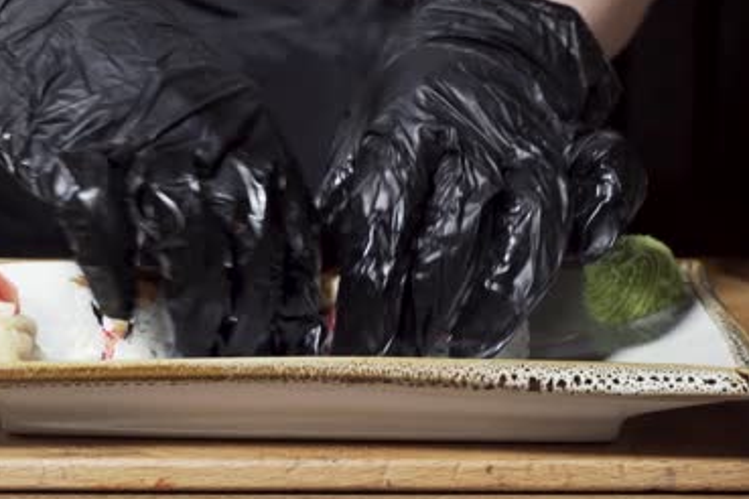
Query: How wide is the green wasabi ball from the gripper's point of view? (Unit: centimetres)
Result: about 3.6 cm
